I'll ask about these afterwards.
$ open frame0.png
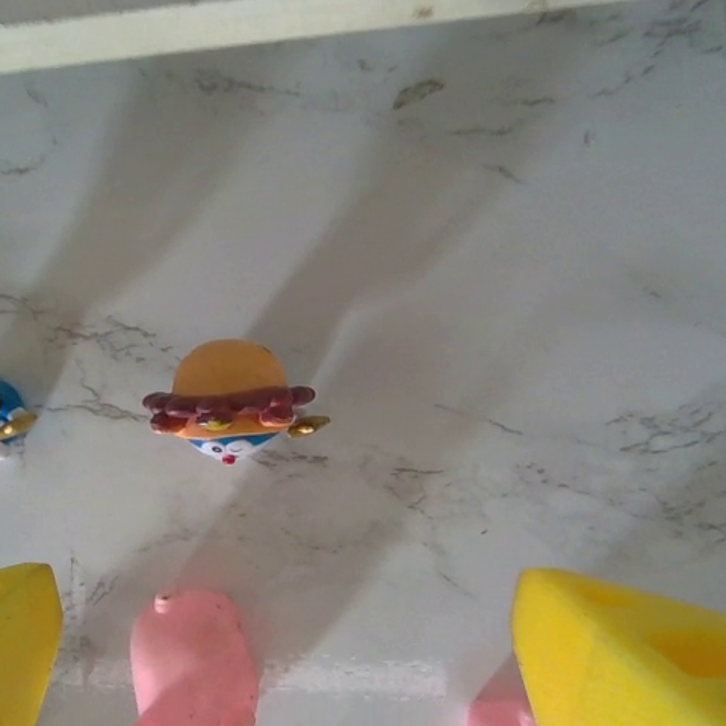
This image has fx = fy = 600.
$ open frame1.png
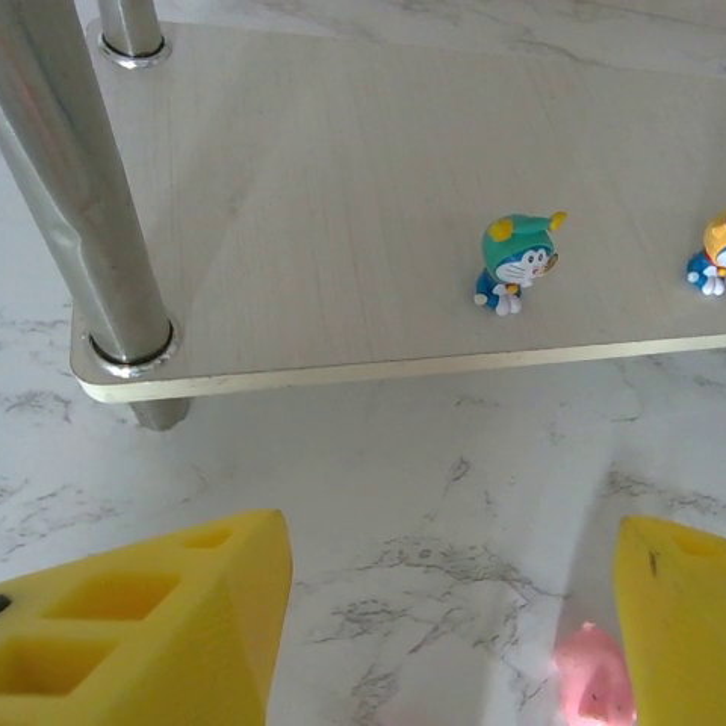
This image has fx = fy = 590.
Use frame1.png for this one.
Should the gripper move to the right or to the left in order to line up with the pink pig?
right
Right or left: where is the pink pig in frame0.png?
left
